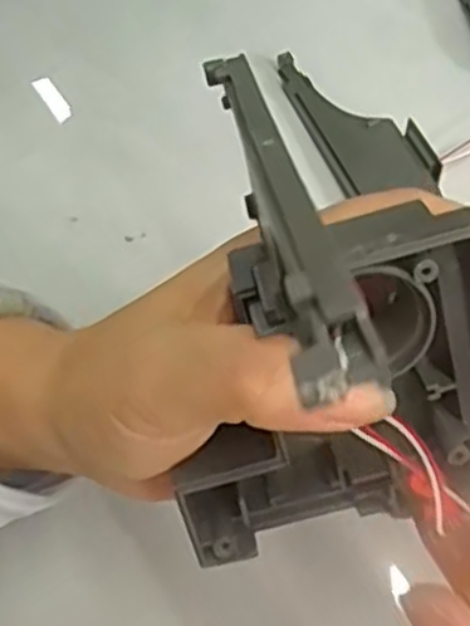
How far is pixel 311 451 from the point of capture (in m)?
0.229

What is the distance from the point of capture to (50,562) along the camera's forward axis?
0.989ft

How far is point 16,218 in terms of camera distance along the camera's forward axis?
0.354 m

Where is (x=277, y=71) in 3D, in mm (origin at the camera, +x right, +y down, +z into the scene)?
(19, -109, 369)

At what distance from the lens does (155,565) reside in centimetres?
29.9

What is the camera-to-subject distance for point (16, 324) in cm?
25.6

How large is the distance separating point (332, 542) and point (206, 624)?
49 millimetres

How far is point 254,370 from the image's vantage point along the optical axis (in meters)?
0.171

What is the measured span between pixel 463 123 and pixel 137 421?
0.742 ft

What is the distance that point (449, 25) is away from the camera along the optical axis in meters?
0.371

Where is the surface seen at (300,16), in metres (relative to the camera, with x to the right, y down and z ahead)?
(0.030, -0.137, 0.375)

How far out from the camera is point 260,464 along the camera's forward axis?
0.207 meters

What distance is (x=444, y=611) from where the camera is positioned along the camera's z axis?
0.171 m

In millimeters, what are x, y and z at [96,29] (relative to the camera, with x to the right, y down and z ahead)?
(-65, -132, 382)
